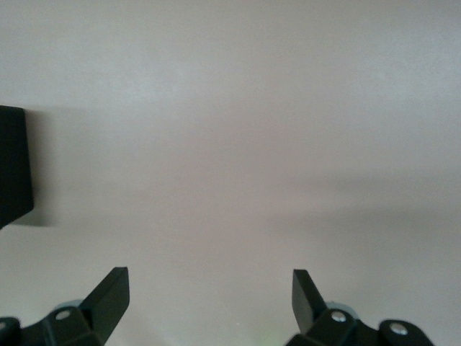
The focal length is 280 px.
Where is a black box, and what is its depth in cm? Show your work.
Location: (16, 196)
Opposite edges: (16, 107), (16, 218)
Span in pixels = 218 − 107 = 111 px
True span ≈ 22.1 cm
Distance from the camera = focal length × true span ÷ span in pixels = 280 × 22.1 ÷ 111 = 55.7 cm
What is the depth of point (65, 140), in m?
0.58
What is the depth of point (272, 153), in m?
0.55
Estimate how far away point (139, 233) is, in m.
0.61
